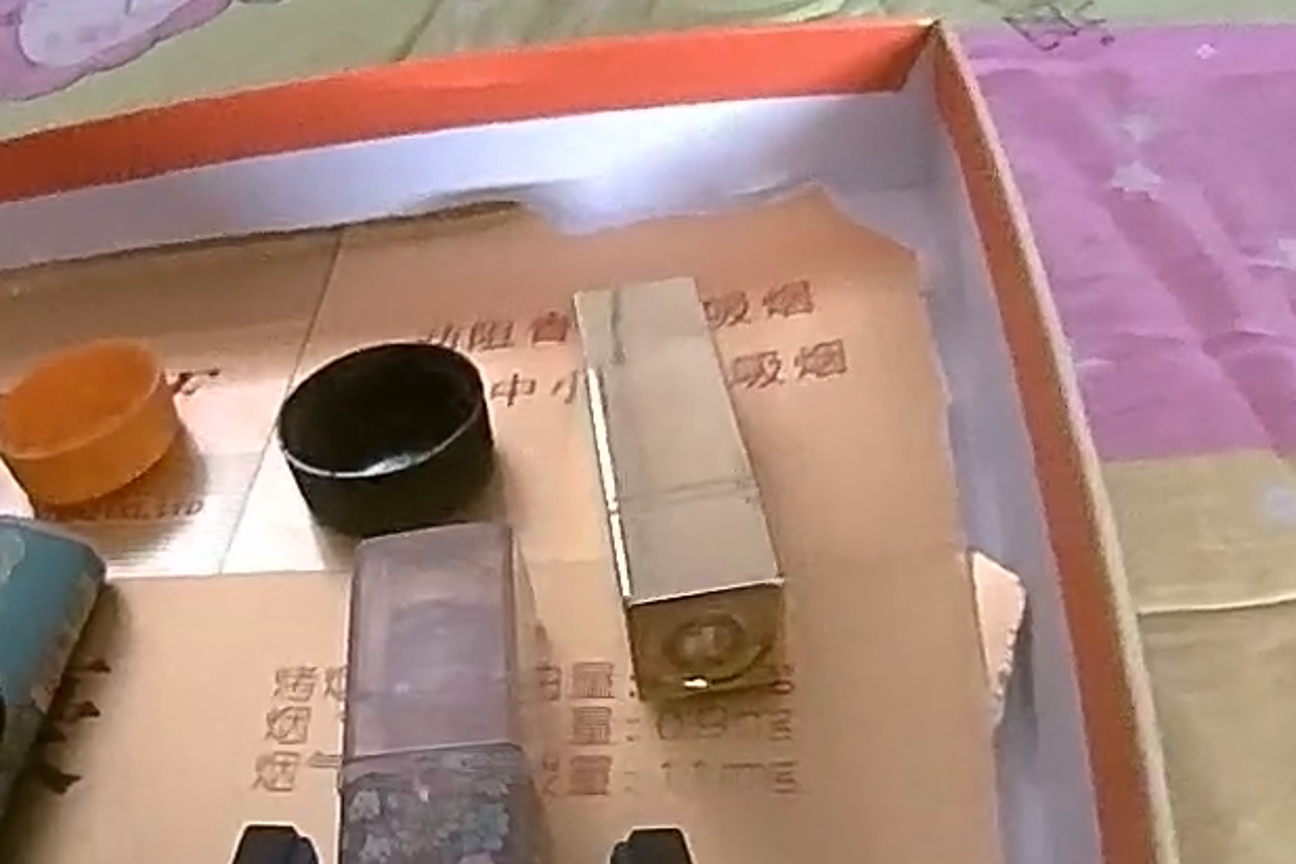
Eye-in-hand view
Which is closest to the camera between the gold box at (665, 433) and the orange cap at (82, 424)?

The gold box.

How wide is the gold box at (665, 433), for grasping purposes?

1.8 cm.

